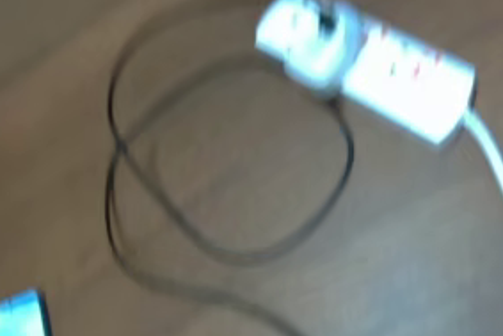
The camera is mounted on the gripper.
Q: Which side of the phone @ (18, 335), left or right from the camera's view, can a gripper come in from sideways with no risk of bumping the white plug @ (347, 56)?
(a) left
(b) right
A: a
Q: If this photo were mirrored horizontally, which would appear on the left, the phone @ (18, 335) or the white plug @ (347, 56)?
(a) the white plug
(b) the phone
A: a
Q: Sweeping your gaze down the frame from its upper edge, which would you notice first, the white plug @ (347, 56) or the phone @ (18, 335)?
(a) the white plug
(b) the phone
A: a
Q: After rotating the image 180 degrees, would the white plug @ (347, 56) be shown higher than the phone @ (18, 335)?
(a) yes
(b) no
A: b
